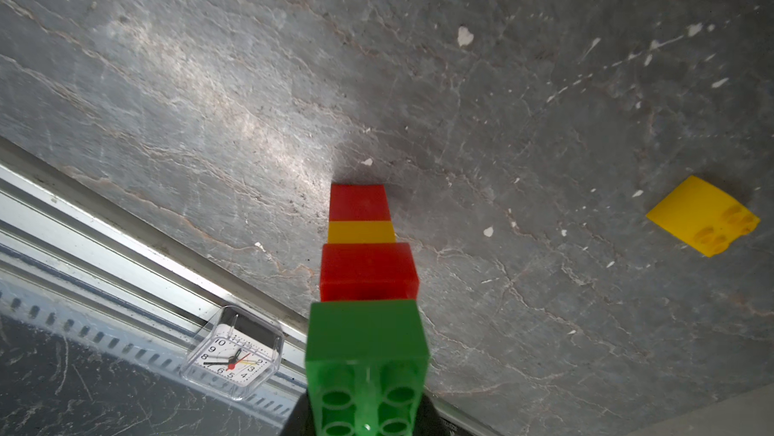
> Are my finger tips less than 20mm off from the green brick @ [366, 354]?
Nope
